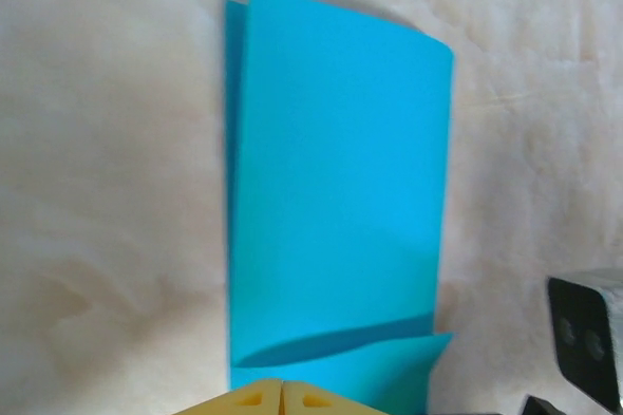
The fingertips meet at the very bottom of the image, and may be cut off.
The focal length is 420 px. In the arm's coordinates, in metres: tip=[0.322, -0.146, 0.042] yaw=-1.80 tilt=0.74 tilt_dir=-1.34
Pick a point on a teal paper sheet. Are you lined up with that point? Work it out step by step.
Teal paper sheet: at (337, 92)
Where the gripper would land if it went straight down: (215, 357)
Gap right in the image ≈ 0.043 m
Gap up in the image ≈ 0.077 m
Image right, in the arm's axes = (cos(yaw), sin(yaw)) = (cos(-1.80), sin(-1.80)) = (-0.227, -0.974)
Image up, in the arm's axes = (-sin(yaw), cos(yaw)) = (0.974, -0.227)
Move = gap right × image right + gap up × image up = 0.043 × (-0.227, -0.974) + 0.077 × (0.974, -0.227) = (0.065, -0.059) m
New position = tip + move = (0.322, -0.146) + (0.065, -0.059) = (0.387, -0.205) m
Length of the move = √(0.065² + (-0.059)²) = 0.088 m
Lined up (within 0.02 m)? 0.088 ≥ 0.02, so no
